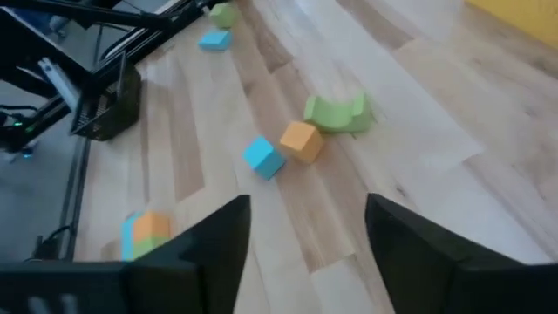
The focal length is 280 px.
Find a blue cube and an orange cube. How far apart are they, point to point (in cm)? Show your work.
Blue cube: at (262, 157), depth ~ 28.8 cm
Orange cube: at (300, 140), depth ~ 27.5 cm
Difference across the image ~ 4.1 cm
Depth difference = 28.8 - 27.5 = 1.3 cm
Straight-line distance = sqrt(difference across the image**2 + depth difference**2) = sqrt(4.1**2 + 1.3**2) = 4.3 cm
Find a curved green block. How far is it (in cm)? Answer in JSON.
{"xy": [338, 111], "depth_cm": 29.2}
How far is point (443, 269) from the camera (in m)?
0.06
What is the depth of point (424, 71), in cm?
28.5
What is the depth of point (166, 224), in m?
0.34
